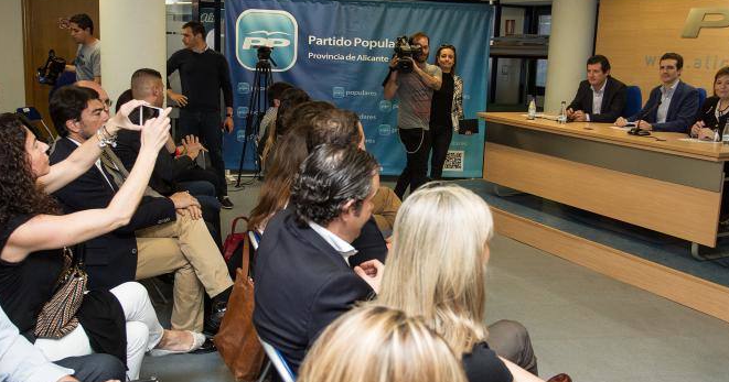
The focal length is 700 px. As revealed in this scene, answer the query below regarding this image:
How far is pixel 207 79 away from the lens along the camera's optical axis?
6.20 meters

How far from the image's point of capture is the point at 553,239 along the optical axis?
17.6 feet

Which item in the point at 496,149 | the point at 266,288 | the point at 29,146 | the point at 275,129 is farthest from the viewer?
the point at 496,149

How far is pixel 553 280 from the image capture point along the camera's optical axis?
186 inches

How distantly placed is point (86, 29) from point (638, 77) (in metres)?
5.56

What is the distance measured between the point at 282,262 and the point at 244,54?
5760 millimetres

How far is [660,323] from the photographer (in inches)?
157

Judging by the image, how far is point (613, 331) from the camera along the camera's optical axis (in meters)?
3.86

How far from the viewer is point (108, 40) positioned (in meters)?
5.21

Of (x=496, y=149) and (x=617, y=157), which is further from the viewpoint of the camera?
(x=496, y=149)

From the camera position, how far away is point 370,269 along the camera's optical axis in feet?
7.93

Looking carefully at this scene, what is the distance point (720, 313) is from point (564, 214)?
1.99 metres

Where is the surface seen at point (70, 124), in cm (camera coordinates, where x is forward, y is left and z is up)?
(332, 138, 31)

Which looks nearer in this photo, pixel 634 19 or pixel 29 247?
pixel 29 247

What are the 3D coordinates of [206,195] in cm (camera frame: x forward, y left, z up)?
(461, 104, -3)

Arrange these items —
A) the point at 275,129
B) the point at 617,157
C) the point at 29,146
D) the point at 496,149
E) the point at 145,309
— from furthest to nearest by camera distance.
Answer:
1. the point at 496,149
2. the point at 617,157
3. the point at 275,129
4. the point at 145,309
5. the point at 29,146

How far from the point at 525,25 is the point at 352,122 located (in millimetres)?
8697

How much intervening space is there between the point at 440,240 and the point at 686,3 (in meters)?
6.46

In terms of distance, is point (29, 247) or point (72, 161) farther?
point (72, 161)

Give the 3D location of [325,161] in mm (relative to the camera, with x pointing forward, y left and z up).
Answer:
(2116, 117, 90)

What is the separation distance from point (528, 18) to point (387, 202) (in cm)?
853

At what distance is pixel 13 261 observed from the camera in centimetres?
213

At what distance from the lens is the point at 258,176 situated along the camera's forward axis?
7.62 metres
